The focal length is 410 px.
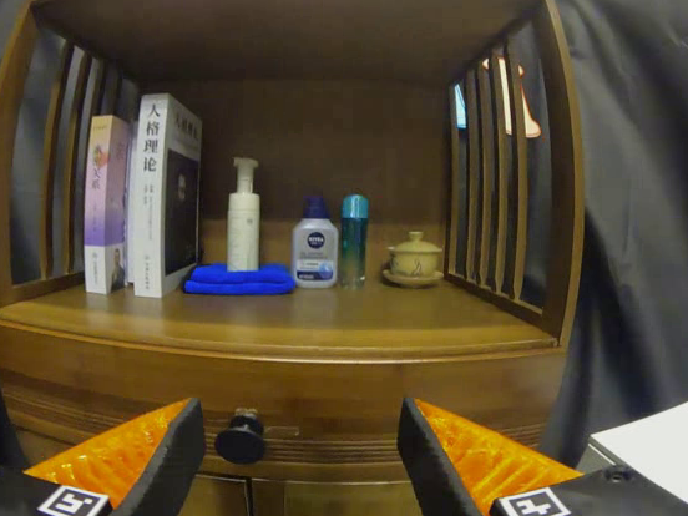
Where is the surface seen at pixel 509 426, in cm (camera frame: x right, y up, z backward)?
(15.0, -17.3, -31.6)

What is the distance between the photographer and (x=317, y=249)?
53.8 cm

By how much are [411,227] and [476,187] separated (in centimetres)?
14.5

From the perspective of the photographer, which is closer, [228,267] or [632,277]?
[228,267]

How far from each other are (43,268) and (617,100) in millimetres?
1425

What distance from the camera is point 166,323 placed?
0.34 meters

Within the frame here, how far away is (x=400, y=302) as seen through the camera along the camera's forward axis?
1.573 ft

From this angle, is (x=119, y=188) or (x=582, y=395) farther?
(x=582, y=395)

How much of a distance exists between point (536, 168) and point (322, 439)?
3.254 feet

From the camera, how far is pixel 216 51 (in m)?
0.48

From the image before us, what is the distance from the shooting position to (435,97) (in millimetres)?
643

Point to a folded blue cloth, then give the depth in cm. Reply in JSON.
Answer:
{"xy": [241, 281], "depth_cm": 48.2}

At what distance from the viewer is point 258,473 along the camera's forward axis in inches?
11.88

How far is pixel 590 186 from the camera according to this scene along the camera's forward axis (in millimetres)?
969

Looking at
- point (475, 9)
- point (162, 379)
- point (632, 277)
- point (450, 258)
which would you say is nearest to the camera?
point (162, 379)

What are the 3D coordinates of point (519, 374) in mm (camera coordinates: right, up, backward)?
(149, -113, -310)

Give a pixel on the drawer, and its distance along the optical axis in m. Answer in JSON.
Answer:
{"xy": [278, 403], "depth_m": 0.299}

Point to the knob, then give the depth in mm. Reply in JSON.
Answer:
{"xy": [241, 436], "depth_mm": 256}

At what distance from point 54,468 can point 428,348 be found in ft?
0.92

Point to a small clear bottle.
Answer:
(315, 243)

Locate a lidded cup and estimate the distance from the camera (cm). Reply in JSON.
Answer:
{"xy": [414, 259], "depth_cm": 56.3}

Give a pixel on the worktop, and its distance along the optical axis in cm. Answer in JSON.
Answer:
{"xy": [278, 318], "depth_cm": 38.9}

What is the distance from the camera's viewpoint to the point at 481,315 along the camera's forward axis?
411 mm
